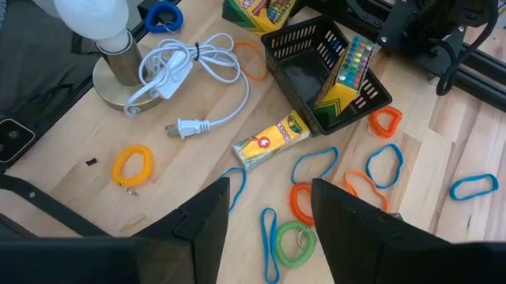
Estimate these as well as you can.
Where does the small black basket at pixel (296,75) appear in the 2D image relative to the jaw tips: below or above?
The small black basket at pixel (296,75) appears above the jaw tips in the 2D image.
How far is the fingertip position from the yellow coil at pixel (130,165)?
I'd put it at 25.3 cm.
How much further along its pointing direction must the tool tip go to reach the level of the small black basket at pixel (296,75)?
29.6 cm forward.
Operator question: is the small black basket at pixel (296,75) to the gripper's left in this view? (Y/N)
N
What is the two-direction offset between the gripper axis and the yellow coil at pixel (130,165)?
Shift 15.7 cm left and 7.7 cm down.
